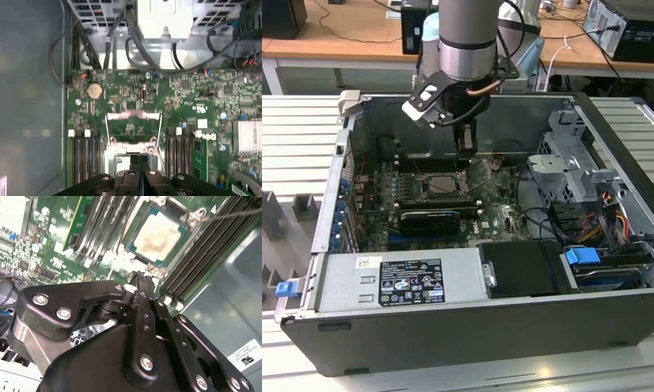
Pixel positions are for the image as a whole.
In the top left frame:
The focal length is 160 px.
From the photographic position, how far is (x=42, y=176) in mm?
164

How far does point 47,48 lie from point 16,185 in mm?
133

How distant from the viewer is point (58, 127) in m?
0.204

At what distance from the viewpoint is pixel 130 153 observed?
0.213m

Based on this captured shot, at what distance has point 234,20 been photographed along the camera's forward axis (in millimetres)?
205

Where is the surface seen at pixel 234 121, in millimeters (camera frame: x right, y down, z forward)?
(139, 29, 215)

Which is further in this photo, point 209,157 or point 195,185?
point 209,157

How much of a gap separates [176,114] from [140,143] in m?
0.063

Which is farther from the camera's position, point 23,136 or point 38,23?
point 38,23

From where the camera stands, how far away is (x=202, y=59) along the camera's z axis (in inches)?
9.25

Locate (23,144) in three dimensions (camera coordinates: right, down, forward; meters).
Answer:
(-0.089, 0.038, 0.134)

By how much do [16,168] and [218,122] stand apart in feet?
0.754

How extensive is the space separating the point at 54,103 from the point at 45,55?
0.056 m

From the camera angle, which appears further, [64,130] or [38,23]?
[64,130]

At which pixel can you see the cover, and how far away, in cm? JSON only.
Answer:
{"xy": [133, 115], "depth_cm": 21.8}

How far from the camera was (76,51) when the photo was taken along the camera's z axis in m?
0.236

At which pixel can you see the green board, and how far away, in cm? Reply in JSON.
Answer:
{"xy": [184, 98], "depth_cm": 22.0}

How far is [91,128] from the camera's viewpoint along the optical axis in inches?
8.56

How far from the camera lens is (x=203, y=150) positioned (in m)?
0.190
